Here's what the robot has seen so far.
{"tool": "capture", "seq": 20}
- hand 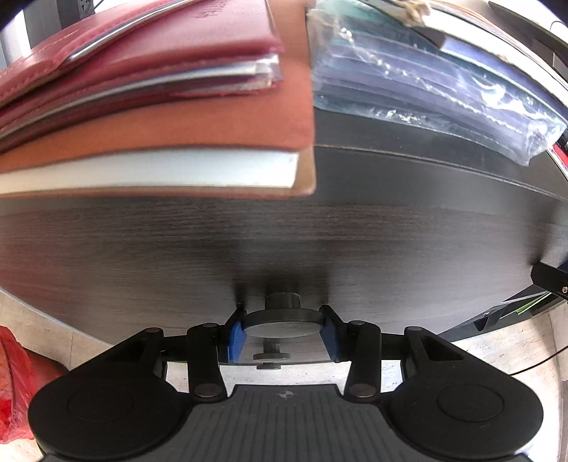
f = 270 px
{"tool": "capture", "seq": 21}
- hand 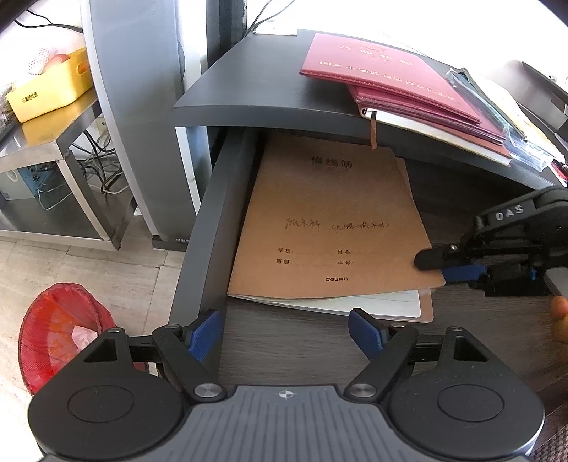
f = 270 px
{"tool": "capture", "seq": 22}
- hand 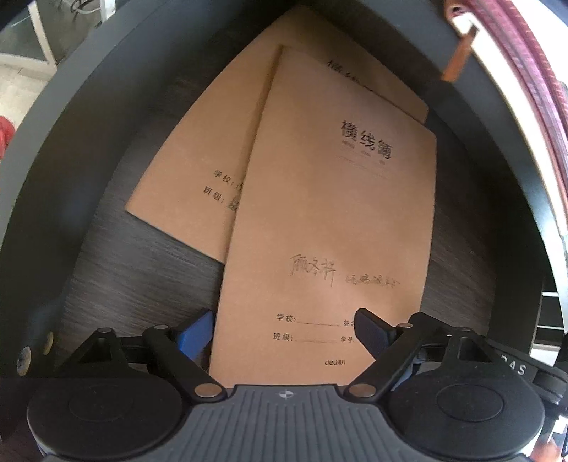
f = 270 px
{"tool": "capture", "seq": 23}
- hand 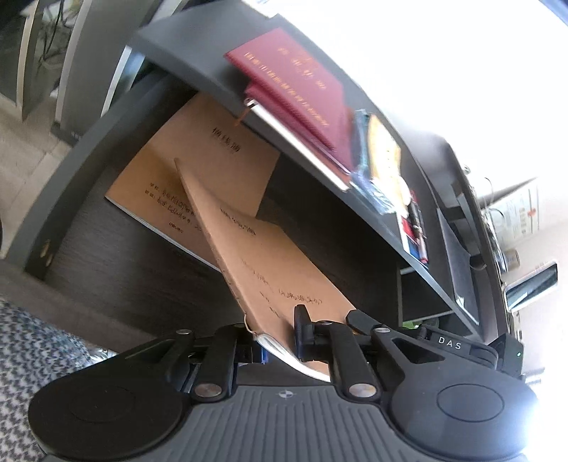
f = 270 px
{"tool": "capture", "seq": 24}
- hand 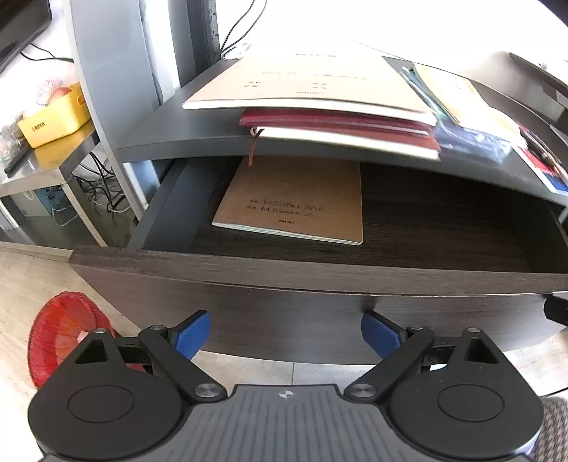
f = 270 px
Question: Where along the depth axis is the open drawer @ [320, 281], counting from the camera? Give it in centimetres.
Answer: 12.9

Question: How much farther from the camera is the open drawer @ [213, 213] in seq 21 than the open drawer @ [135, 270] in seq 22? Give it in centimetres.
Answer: 4.1

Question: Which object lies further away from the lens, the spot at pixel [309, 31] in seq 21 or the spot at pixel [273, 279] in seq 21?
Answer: spot at pixel [309, 31] in seq 21

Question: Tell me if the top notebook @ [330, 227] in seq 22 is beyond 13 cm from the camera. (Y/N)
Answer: Y

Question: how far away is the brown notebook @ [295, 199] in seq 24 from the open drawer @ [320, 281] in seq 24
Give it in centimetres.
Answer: 21.7

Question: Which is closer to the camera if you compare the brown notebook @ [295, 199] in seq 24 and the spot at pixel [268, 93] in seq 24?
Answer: spot at pixel [268, 93] in seq 24

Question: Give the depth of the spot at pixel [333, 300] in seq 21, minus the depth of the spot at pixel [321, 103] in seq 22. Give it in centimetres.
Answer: 3.9

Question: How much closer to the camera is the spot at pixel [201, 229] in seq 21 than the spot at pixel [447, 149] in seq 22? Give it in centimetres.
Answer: 9.6

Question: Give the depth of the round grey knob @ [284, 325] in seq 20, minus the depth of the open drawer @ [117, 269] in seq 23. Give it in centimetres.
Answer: -9.6

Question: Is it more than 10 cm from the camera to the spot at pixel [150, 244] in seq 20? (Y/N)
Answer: N

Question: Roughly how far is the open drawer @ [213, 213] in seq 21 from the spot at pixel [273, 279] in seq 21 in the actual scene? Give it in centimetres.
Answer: 7.8

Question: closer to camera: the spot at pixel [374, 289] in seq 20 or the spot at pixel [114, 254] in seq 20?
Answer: spot at pixel [114, 254] in seq 20

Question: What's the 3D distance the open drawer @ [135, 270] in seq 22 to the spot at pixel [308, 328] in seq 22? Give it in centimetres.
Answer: 11.6

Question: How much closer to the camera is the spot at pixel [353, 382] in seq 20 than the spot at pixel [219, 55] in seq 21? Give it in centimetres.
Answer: 32.7

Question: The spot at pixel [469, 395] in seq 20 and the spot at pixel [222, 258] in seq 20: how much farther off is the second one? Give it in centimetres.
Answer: 5.1

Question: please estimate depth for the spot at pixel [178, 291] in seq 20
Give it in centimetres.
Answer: 12.8

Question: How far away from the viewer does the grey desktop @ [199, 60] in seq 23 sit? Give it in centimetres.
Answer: 19.7

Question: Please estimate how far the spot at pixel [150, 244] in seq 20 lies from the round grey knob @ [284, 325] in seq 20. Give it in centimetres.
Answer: 7.0

